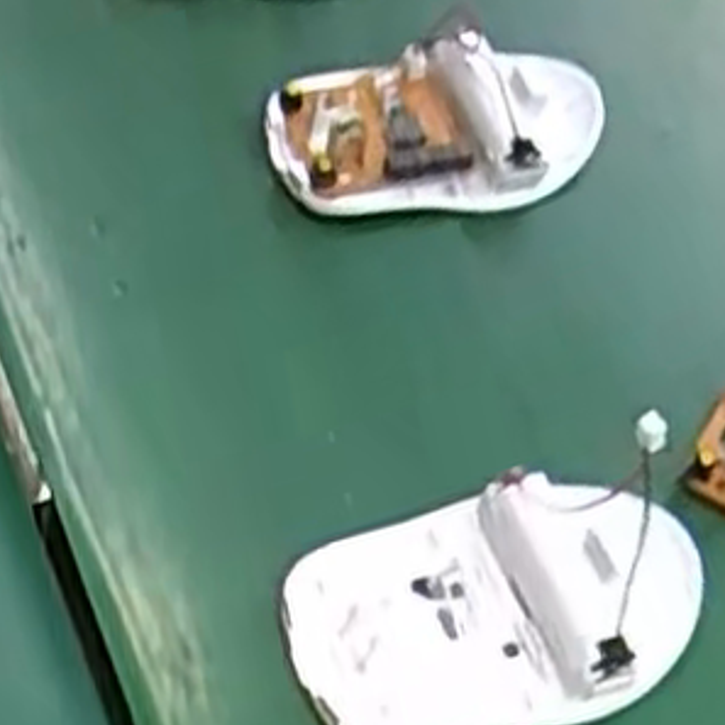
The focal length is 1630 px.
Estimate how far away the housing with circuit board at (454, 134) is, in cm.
48.1
